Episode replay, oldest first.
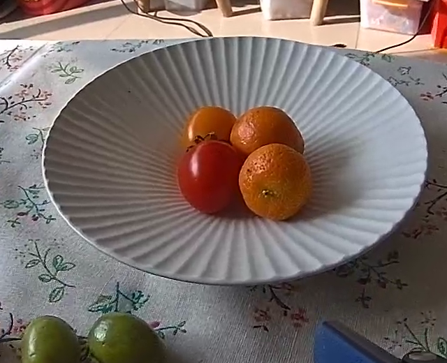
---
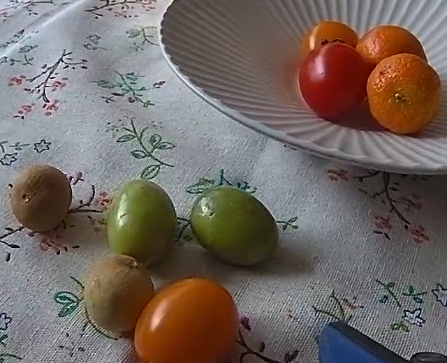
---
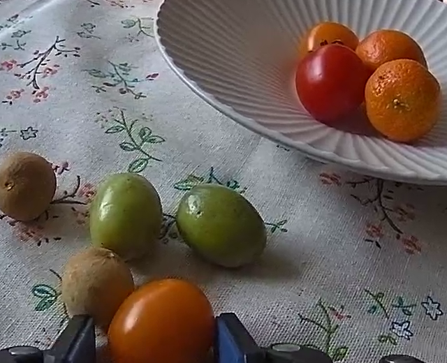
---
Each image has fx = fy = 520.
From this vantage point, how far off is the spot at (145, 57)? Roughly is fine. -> Maybe 0.30 meters.
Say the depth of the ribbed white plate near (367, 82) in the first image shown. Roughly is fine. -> Depth: 0.31 meters.
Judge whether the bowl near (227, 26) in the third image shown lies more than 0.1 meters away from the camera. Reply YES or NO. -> YES
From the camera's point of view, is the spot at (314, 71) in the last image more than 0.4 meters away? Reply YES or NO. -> NO
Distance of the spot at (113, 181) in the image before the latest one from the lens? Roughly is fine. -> 0.23 meters from the camera.
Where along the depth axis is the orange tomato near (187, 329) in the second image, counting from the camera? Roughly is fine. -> It's 0.15 meters away.
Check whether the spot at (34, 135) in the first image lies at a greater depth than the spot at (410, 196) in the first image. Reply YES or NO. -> YES
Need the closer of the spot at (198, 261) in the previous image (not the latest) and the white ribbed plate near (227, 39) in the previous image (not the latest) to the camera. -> The spot at (198, 261) in the previous image (not the latest) is the nearer one.
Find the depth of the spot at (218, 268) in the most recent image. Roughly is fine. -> Roughly 0.18 meters.
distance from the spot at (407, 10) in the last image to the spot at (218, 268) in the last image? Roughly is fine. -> Somewhere around 0.22 meters.
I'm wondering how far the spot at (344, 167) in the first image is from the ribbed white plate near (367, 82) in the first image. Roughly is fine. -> 0.07 meters
